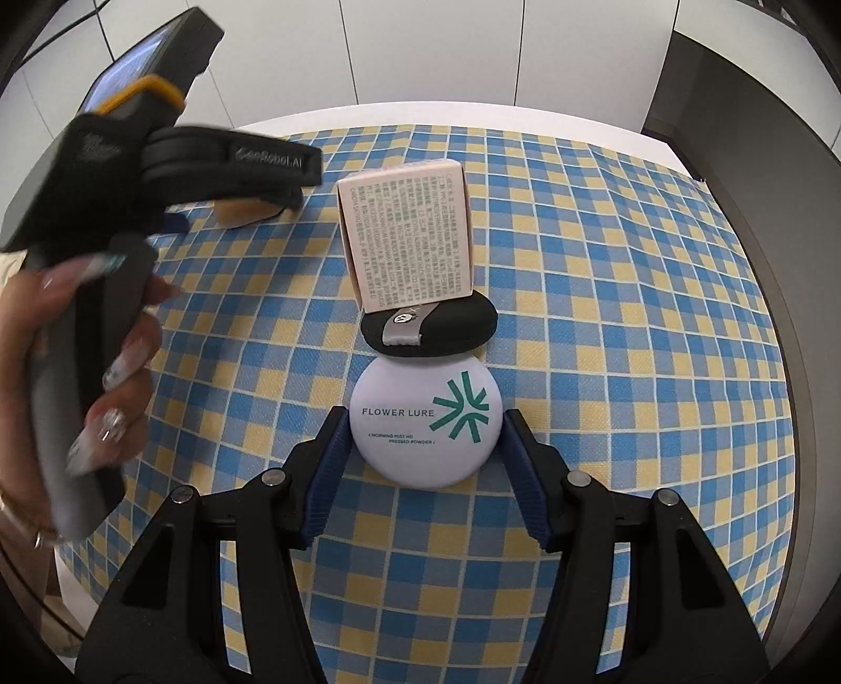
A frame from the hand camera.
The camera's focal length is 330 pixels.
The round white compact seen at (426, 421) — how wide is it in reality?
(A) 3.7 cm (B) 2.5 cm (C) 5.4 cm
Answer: (C) 5.4 cm
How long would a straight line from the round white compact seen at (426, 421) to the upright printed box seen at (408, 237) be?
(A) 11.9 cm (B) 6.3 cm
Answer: (B) 6.3 cm
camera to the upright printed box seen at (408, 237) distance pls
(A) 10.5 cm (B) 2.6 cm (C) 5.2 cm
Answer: (A) 10.5 cm
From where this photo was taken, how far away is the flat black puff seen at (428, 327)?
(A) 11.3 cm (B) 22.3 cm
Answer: (A) 11.3 cm
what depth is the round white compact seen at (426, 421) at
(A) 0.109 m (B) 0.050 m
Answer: (A) 0.109 m
